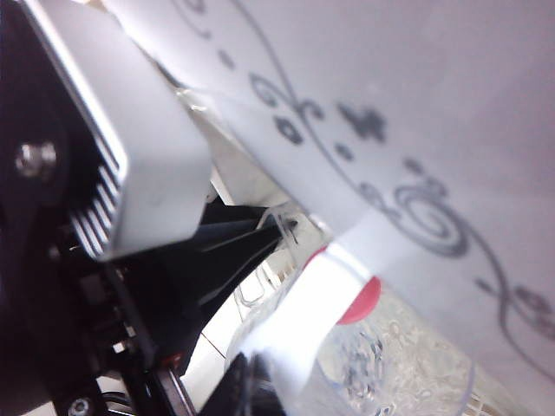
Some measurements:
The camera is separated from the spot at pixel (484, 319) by 6.1 cm.
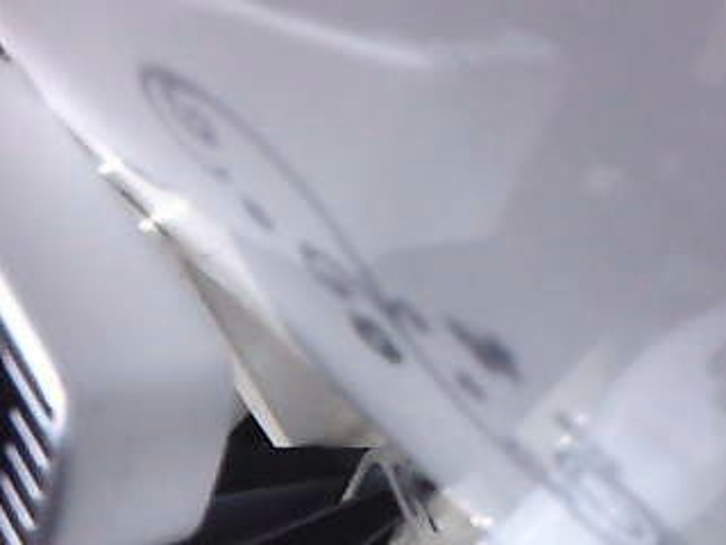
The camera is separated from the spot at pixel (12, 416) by 9.6 cm.
